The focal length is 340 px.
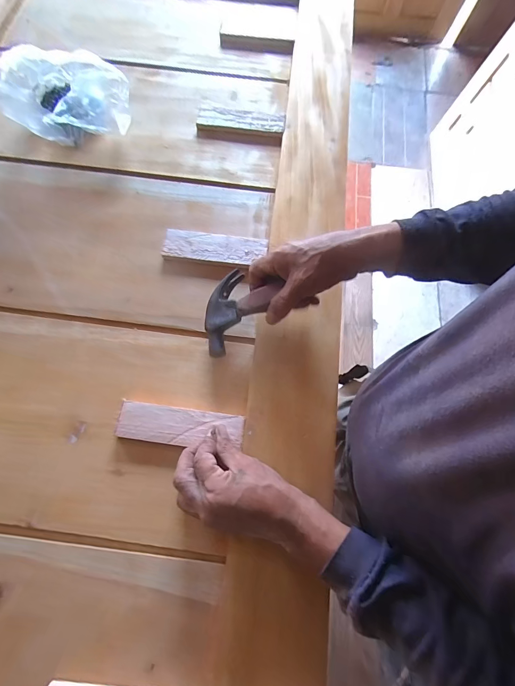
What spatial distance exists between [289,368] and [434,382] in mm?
188

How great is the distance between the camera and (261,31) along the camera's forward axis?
0.693 meters

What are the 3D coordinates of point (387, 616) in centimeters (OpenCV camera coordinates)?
(11.2, 23.7, 29.2)

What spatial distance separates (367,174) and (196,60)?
1.413 m

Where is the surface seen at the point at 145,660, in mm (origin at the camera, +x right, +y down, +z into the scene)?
(-116, 328, 348)

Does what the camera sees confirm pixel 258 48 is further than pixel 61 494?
Yes

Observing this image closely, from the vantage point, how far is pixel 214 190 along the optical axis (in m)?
0.551

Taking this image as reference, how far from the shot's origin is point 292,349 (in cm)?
43.1

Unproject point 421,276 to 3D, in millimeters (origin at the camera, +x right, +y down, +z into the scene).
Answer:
(195, -79, 400)

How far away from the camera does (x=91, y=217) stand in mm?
523

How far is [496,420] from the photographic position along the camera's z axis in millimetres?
216

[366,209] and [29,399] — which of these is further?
[366,209]

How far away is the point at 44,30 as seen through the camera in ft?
2.185

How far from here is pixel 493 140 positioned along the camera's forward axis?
1.538 metres

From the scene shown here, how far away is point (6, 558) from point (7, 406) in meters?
0.173

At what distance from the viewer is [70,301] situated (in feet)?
1.564

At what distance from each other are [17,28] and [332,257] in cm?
80.0

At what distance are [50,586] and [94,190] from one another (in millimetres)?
542

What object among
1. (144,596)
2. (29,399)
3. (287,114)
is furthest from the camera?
(287,114)

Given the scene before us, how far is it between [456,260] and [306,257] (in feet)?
0.539

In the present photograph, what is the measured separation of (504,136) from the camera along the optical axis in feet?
4.921

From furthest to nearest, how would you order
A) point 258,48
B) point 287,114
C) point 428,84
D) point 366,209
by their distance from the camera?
1. point 428,84
2. point 366,209
3. point 258,48
4. point 287,114

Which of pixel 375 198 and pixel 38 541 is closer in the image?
pixel 38 541
